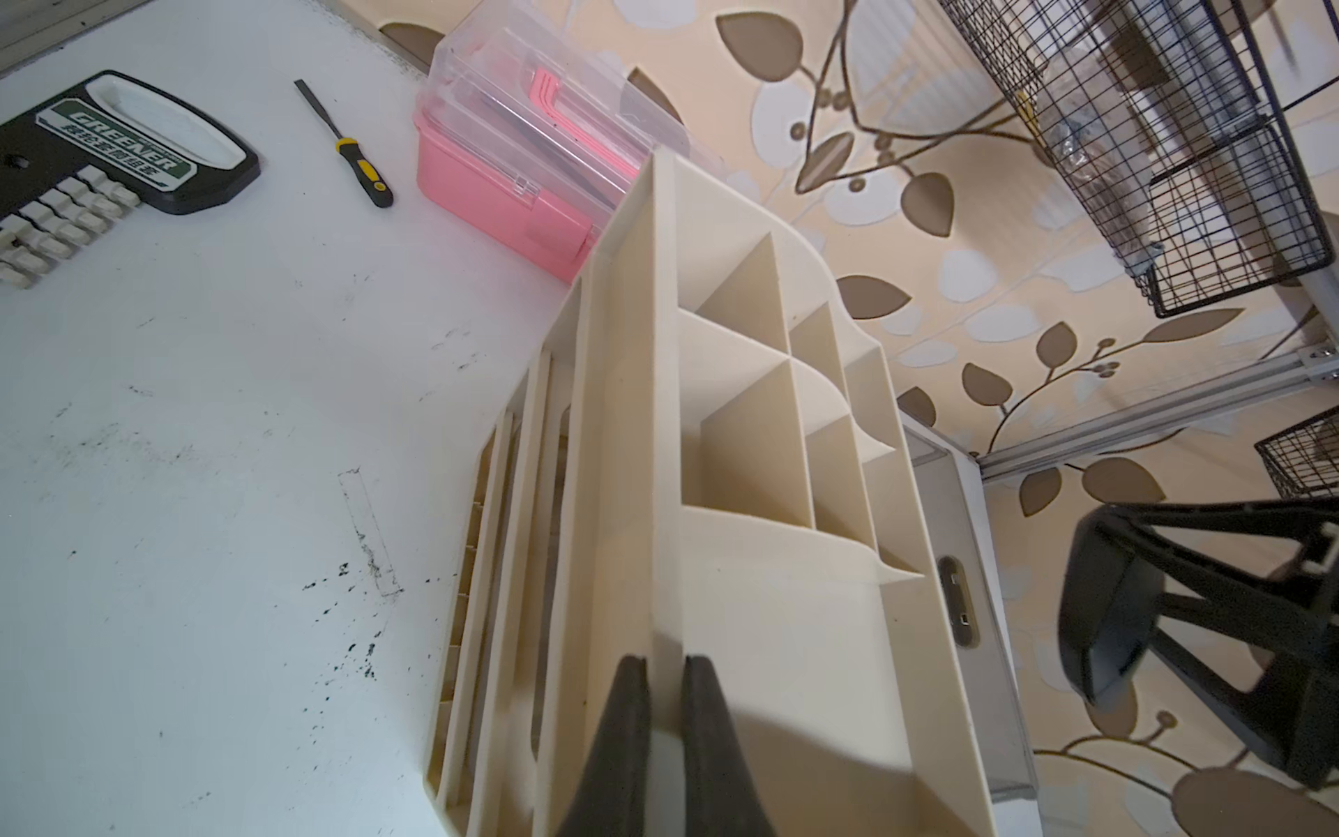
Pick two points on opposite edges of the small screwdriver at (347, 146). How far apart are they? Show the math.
Physical size ≈ 13.4 cm
Edge pixels: (302, 80), (388, 206)
Apparent size = √((388 − 302)² + (206 − 80)²) = 153 px
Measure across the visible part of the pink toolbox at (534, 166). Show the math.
Physical size ≈ 18.3 cm
Edge pixels: (484, 231), (610, 68)
Apparent size = √((610 − 484)² + (231 − 68)²) = 206 px
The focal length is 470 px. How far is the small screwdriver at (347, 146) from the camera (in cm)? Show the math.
Depth = focal length × physical size ÷ apparent size = 470 × 13.4 ÷ 153 = 41.2 cm
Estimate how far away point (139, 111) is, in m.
0.329
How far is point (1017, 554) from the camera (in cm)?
76.3
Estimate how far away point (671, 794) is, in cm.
8.1
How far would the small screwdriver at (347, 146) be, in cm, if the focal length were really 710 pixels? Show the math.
Depth = focal length × physical size ÷ apparent size = 710 × 13.4 ÷ 153 = 62.2 cm
